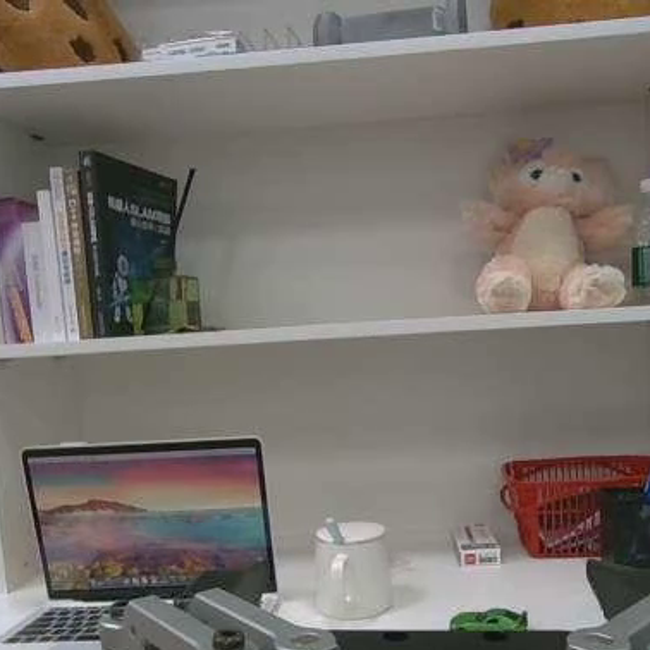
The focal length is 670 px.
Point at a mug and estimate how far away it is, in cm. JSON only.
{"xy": [353, 568], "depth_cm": 77.1}
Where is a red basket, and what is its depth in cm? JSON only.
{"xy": [551, 494], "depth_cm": 92.6}
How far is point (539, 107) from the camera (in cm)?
103.7
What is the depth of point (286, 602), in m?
0.848
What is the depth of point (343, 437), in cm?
112.3
